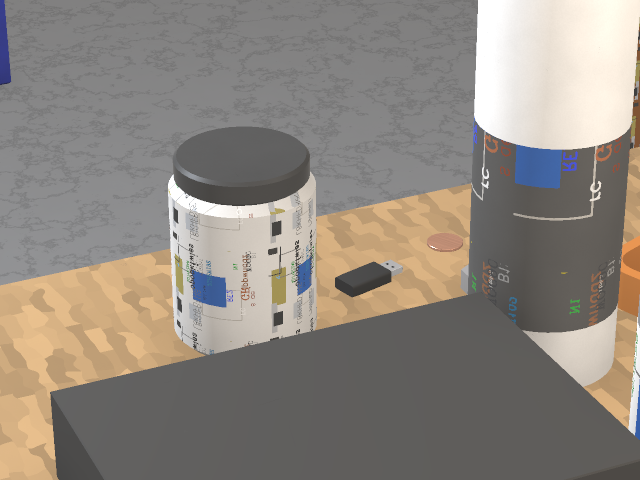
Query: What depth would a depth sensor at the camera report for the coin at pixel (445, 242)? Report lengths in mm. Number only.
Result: 1300
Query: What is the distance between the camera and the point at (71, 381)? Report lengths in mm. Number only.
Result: 1153
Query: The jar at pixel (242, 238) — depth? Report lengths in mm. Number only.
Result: 1125
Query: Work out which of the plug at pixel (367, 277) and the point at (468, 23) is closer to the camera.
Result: plug at pixel (367, 277)
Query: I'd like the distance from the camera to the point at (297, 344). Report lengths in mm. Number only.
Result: 1081
